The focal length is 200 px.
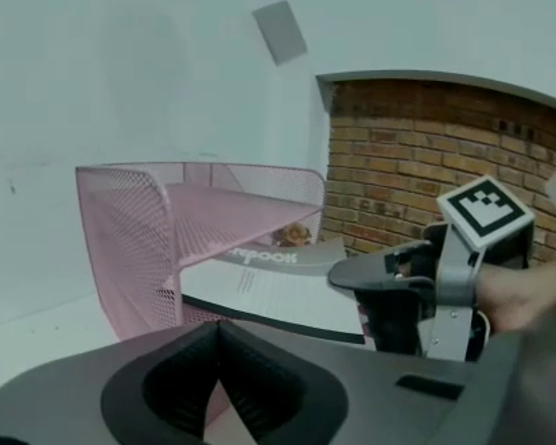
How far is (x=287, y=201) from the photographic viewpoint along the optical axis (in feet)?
0.957

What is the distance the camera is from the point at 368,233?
0.899 meters

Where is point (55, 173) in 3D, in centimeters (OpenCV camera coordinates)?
(-37.7, -9.5, 21.2)

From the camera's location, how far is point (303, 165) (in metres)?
0.778

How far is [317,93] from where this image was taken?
0.764 meters

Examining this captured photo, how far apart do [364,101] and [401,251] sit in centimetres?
86.3

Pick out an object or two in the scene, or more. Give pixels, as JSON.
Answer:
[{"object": "notebook", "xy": [280, 287]}, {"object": "organizer", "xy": [151, 242]}]

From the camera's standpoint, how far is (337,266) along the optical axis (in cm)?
21.5

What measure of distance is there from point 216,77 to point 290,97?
0.338m

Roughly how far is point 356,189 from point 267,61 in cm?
62.9

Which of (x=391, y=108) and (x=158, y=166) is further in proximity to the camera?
(x=391, y=108)

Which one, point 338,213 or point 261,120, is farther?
point 338,213

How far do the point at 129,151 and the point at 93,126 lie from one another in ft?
0.303

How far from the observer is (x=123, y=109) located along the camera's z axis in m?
0.301

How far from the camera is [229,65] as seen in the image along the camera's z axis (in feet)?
1.736

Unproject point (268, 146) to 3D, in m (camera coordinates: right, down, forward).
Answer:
(-0.028, -0.296, 0.773)

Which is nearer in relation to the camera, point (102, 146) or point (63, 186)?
point (63, 186)

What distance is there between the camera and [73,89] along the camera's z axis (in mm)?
204
